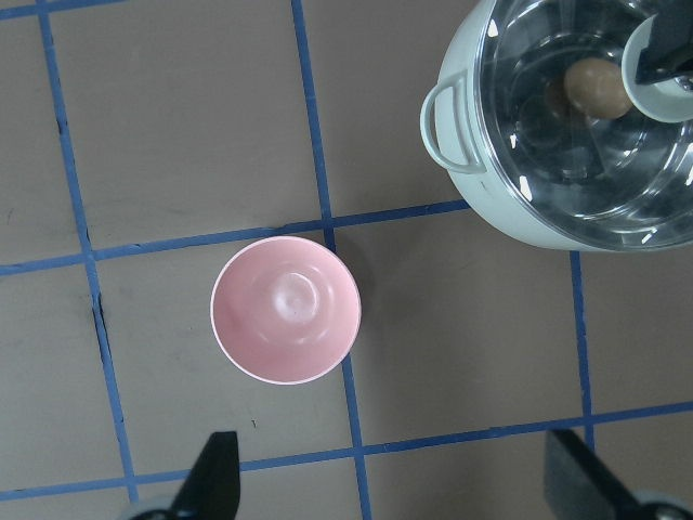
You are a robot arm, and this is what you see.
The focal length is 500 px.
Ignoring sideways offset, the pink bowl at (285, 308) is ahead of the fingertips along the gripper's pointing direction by 0.335 m.
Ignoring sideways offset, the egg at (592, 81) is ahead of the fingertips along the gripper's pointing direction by 0.271 m.
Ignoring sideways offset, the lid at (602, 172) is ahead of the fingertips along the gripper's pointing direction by 0.285 m.
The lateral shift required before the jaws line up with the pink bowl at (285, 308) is 0.076 m left.
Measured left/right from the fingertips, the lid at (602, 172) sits 0.207 m right.
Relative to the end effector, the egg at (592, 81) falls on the right.
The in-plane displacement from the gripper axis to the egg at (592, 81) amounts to 0.188 m right and 0.178 m up.
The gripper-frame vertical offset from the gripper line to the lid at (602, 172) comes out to 0.105 m up.
